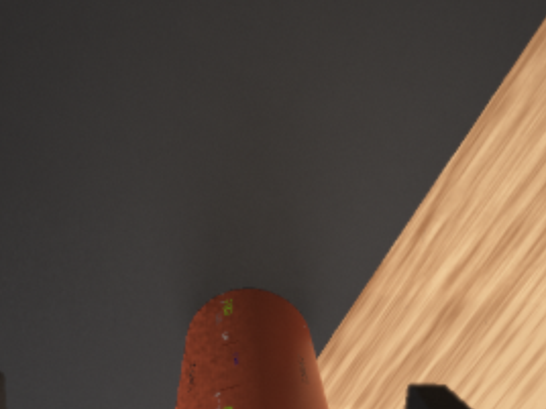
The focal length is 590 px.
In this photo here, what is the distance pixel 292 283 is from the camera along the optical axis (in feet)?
1.017

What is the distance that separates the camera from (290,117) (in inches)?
11.22

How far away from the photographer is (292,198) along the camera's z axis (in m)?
0.297

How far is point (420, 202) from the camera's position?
0.990ft

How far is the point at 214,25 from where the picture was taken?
0.888 ft
